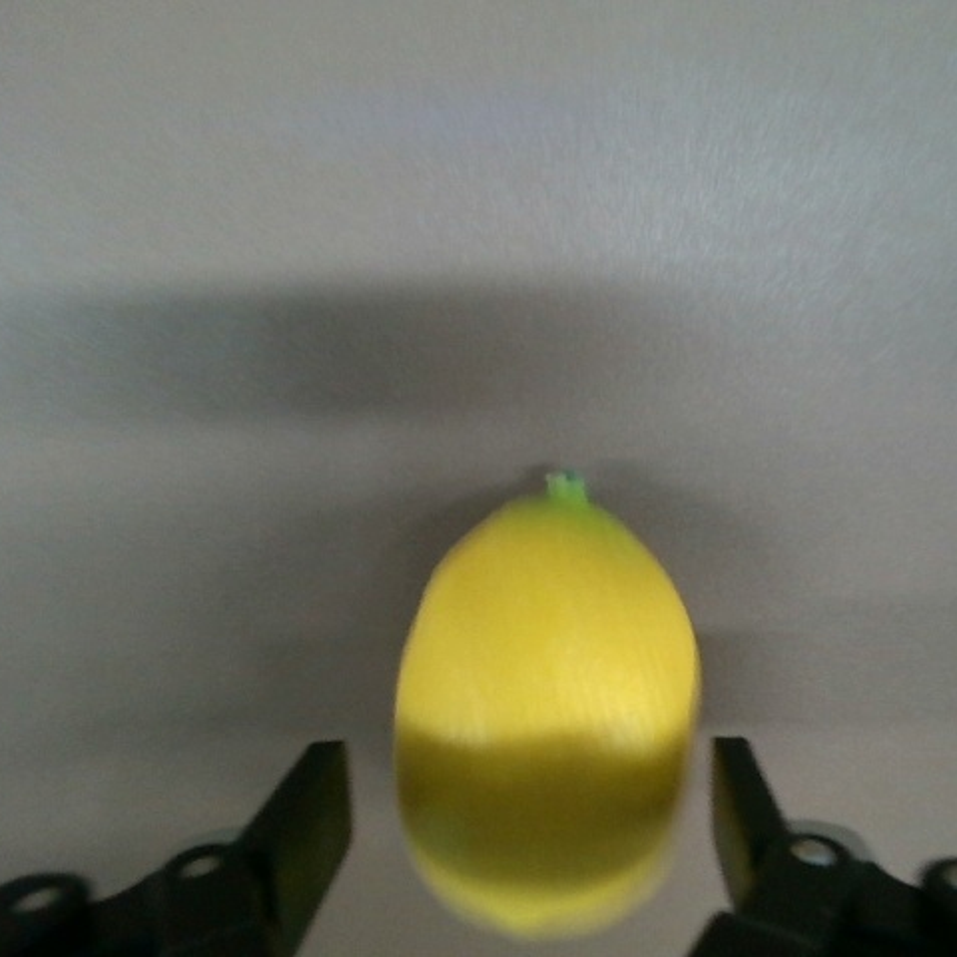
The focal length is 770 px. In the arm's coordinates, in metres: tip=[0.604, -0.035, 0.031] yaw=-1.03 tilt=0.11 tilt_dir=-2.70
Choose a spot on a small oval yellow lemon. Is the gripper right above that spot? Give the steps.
Small oval yellow lemon: pixel (547, 706)
Where the gripper would land: (529, 762)
Gap right in the image ≈ 0.005 m
Gap up in the image ≈ 0.022 m
Image right, in the arm's axes = (cos(yaw), sin(yaw)) = (cos(-1.03), sin(-1.03)) = (0.515, -0.857)
Image up, in the arm's axes = (-sin(yaw), cos(yaw)) = (0.857, 0.515)
Move = gap right × image right + gap up × image up = 0.005 × (0.515, -0.857) + 0.022 × (0.857, 0.515) = (0.021, 0.007) m
Goal = tip + move = (0.604, -0.035) + (0.021, 0.007) = (0.625, -0.028) m
Distance to move = √(0.021² + 0.007²) = 0.022 m
Lined up (within 0.02 m)? 0.022 ≥ 0.02, so no
